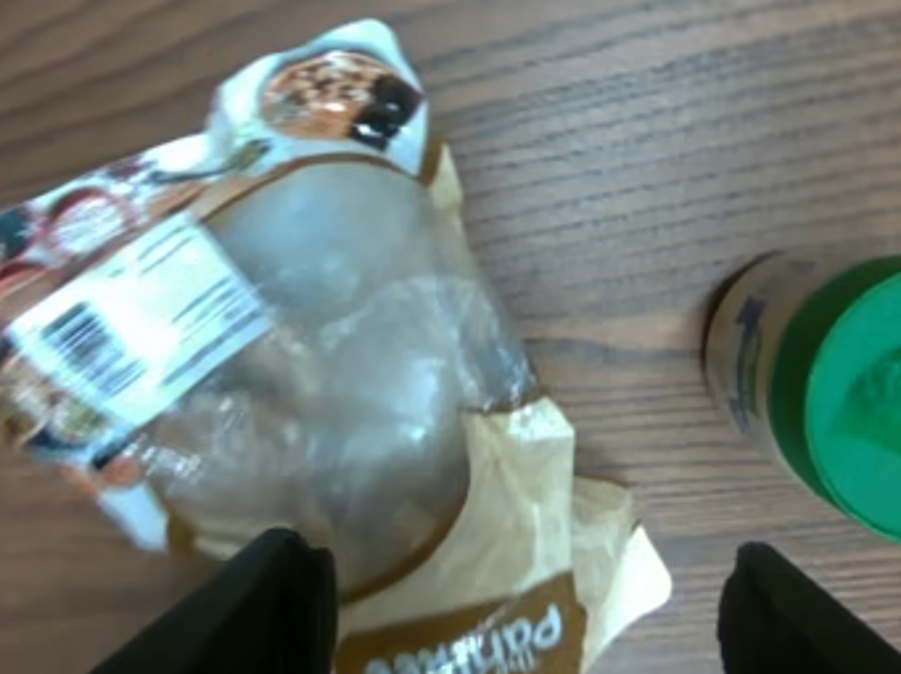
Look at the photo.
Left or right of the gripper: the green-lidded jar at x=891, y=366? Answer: Right
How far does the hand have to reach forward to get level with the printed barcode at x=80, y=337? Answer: Around 111 millimetres
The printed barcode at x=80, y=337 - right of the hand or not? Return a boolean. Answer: False
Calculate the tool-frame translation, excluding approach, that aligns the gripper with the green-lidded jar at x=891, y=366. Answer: Right by 83 millimetres; down by 30 millimetres
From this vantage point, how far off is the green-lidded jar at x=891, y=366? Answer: Around 191 millimetres
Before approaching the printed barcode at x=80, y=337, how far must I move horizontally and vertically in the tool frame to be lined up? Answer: Left by 108 millimetres; down by 34 millimetres
